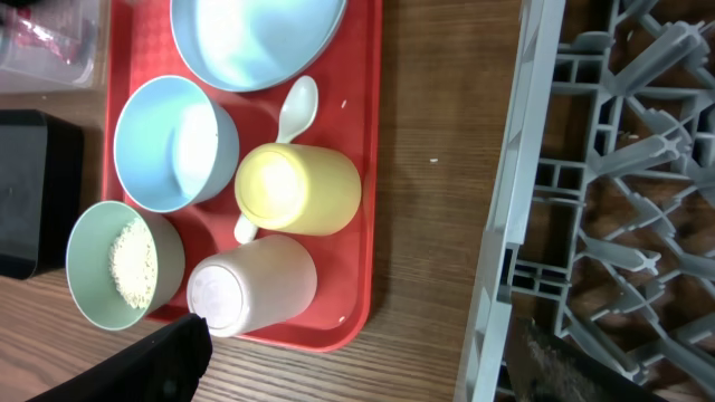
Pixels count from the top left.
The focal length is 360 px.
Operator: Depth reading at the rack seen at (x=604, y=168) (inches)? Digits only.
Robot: 8.7
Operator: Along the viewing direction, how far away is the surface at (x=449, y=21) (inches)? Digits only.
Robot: 11.1
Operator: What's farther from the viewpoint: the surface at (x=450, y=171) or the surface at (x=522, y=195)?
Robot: surface at (x=450, y=171)
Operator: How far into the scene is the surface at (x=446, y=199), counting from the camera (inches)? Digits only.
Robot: 11.0
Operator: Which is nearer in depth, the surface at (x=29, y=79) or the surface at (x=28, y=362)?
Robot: surface at (x=29, y=79)
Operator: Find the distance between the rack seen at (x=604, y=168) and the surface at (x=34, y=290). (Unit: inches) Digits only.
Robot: 23.7
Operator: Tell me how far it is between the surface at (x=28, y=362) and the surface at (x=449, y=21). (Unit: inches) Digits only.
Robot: 23.6
